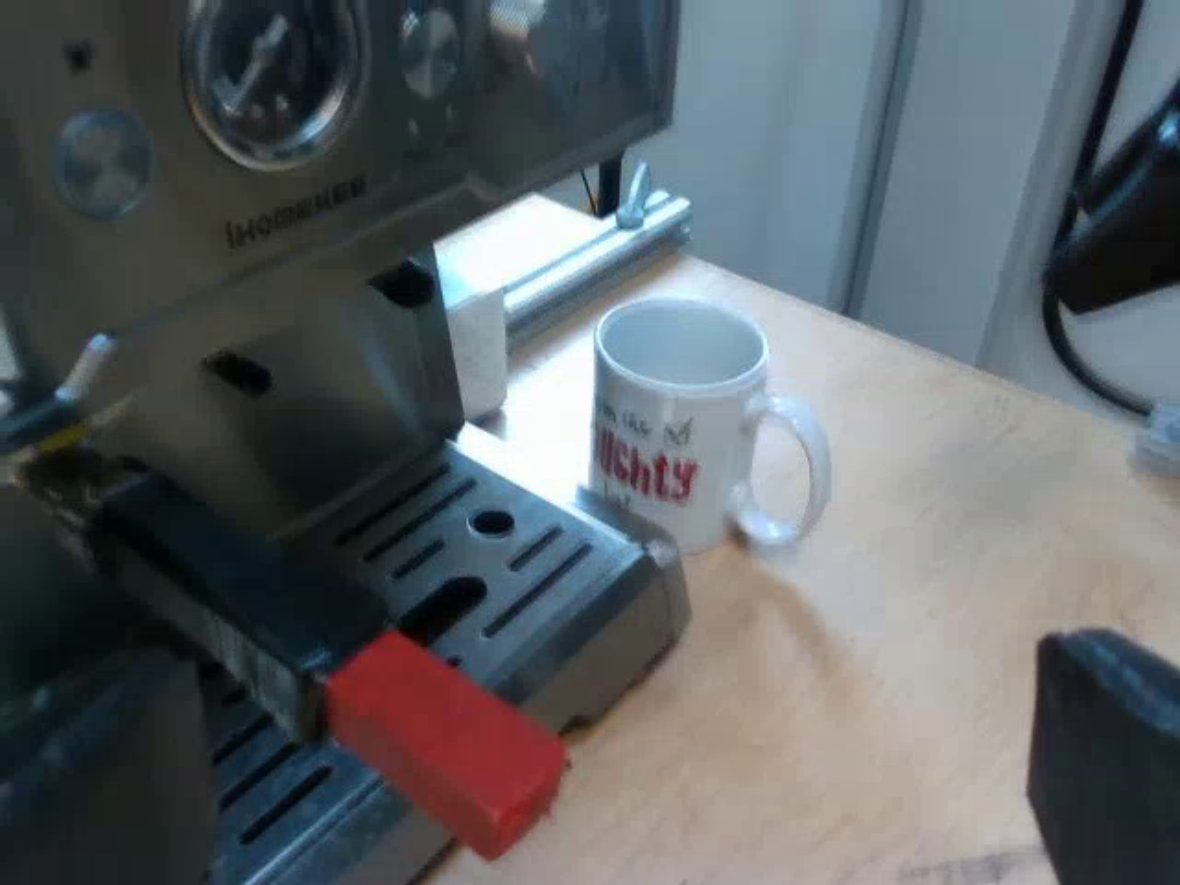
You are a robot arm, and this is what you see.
What width must the gripper clear to close on the mug located at x=675, y=421? -> Width-wise, the mug located at x=675, y=421 comes in at 10.4 cm.
What's the distance between the mug located at x=675, y=421 and the drip tray located at x=535, y=554? -> The straight-line distance between the mug located at x=675, y=421 and the drip tray located at x=535, y=554 is 8.9 cm.
Which is nearer to us in this shot, the holder located at x=240, y=609 or the wooden table located at x=922, y=646? -> Of the holder located at x=240, y=609 and the wooden table located at x=922, y=646, the camera is closer to the holder.
